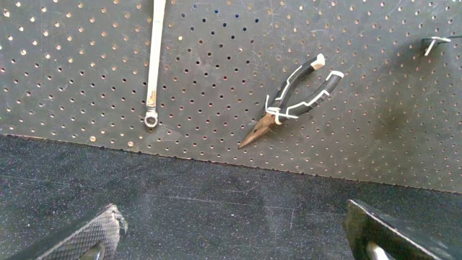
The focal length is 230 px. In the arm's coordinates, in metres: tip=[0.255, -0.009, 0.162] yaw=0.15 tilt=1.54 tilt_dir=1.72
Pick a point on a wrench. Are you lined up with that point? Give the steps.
Wrench: pixel (154, 65)
Spot straight below the gripper: below the image
Offset right in the image ≈ -0.105 m
Offset up in the image ≈ 0.221 m
Image right, in the arm's axes = (cos(yaw), sin(yaw)) = (cos(0.15), sin(0.15)) = (0.989, 0.149)
Image up, in the arm's axes = (-sin(yaw), cos(yaw)) = (-0.149, 0.989)
Move = offset right · image right + offset up · image up = -0.105 · (0.989, 0.149) + 0.221 · (-0.149, 0.989) = (-0.137, 0.203) m
New position = tip + move = (0.255, -0.009) + (-0.137, 0.203) = (0.118, 0.194) m
Length of the move = √((-0.137)² + 0.203²) = 0.245 m
Lined up (within 0.02 m)? 0.245 ≥ 0.02, so no
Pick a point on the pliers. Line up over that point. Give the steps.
Pliers: pixel (273, 112)
Spot straight below the gripper: below the image
Offset right in the image ≈ 0.061 m
Offset up in the image ≈ 0.229 m
Image right, in the arm's axes = (cos(yaw), sin(yaw)) = (cos(0.15), sin(0.15)) = (0.989, 0.149)
Image up, in the arm's axes = (-sin(yaw), cos(yaw)) = (-0.149, 0.989)
Move = offset right · image right + offset up · image up = 0.061 · (0.989, 0.149) + 0.229 · (-0.149, 0.989) = (0.026, 0.236) m
New position = tip + move = (0.255, -0.009) + (0.026, 0.236) = (0.281, 0.227) m
Length of the move = √(0.026² + 0.236²) = 0.237 m
Lined up before moving (within 0.02 m)? 0.237 ≥ 0.02, so no
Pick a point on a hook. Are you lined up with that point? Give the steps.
Hook: pixel (436, 39)
Spot straight below the gripper: below the image
Offset right in the image ≈ 0.247 m
Offset up in the image ≈ 0.281 m
Image right, in the arm's axes = (cos(yaw), sin(yaw)) = (cos(0.15), sin(0.15)) = (0.989, 0.149)
Image up, in the arm's axes = (-sin(yaw), cos(yaw)) = (-0.149, 0.989)
Move = offset right · image right + offset up · image up = 0.247 · (0.989, 0.149) + 0.281 · (-0.149, 0.989) = (0.202, 0.315) m
New position = tip + move = (0.255, -0.009) + (0.202, 0.315) = (0.457, 0.306) m
Length of the move = √(0.202² + 0.315²) = 0.374 m
Lined up (within 0.02 m)? 0.374 ≥ 0.02, so no
